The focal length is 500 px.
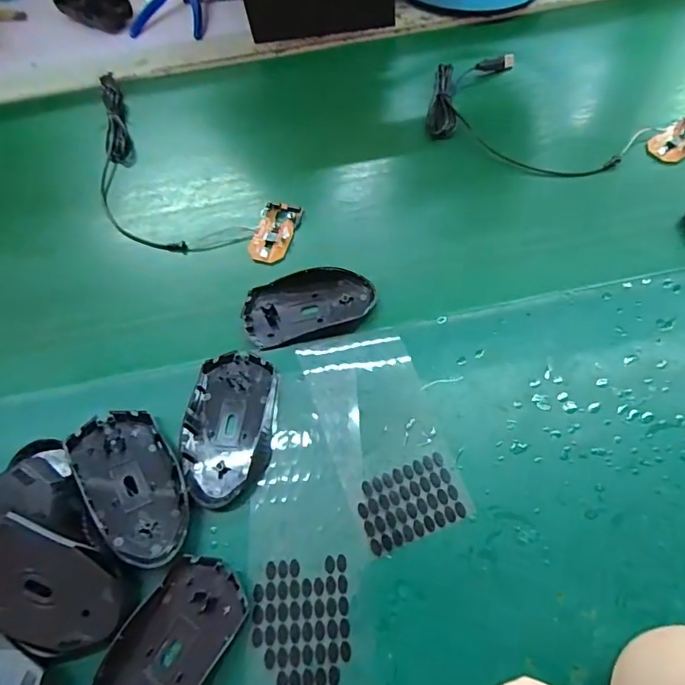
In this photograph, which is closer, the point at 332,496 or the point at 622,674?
the point at 622,674

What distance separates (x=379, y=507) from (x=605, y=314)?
0.24m

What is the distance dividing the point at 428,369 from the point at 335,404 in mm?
79

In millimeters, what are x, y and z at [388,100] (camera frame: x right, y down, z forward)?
(64, -337, 667)

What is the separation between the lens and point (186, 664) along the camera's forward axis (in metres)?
0.34

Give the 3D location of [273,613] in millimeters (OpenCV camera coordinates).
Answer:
(-44, 176, 342)

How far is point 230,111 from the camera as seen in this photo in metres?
0.63

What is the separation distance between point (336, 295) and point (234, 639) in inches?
10.38

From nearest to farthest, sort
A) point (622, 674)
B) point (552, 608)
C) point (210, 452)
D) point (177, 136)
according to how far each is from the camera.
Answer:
point (622, 674) → point (552, 608) → point (210, 452) → point (177, 136)

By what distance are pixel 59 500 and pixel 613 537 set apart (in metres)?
0.38

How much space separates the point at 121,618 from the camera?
0.34 meters

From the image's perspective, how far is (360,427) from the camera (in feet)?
1.26

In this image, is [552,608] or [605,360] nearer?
[552,608]

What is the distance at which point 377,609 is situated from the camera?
0.34m

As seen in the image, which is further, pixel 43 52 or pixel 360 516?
pixel 43 52

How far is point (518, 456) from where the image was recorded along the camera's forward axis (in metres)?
0.37

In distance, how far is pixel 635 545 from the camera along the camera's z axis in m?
0.34

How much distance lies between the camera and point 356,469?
371 mm

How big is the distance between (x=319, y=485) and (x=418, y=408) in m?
0.09

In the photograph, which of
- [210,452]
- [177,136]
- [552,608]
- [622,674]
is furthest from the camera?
[177,136]

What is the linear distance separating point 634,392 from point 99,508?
15.66 inches

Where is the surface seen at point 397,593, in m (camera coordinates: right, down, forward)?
(0.037, 0.164, 0.339)

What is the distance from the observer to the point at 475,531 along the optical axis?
350 millimetres
